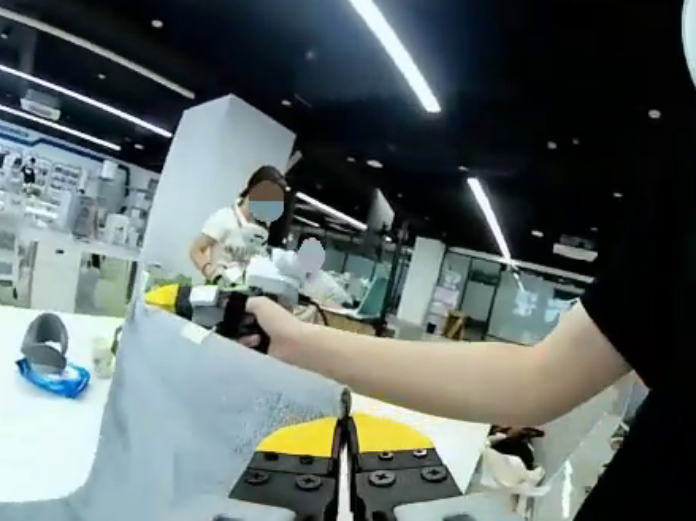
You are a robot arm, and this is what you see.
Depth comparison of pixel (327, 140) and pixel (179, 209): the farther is pixel (327, 140).
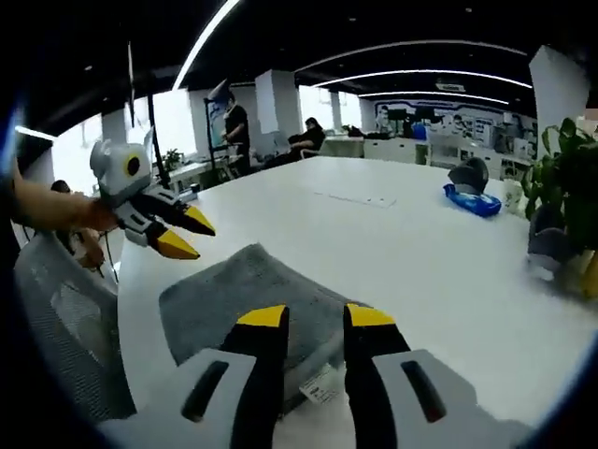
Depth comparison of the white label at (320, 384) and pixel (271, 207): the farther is pixel (271, 207).
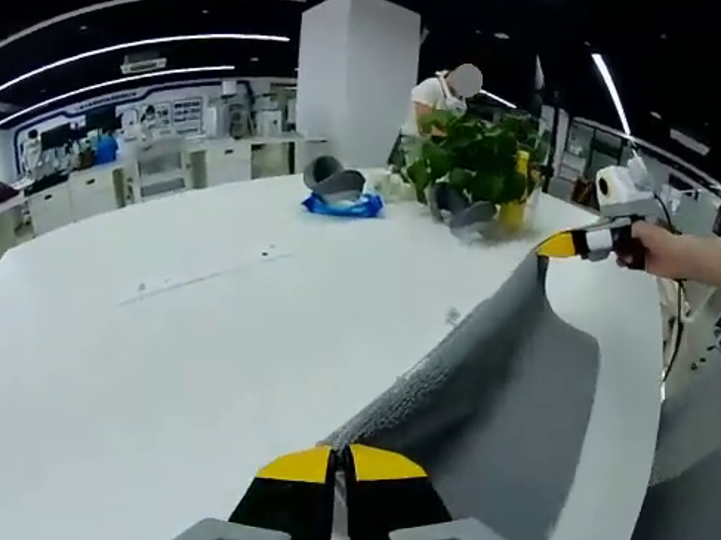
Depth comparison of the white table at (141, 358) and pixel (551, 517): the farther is the white table at (141, 358).
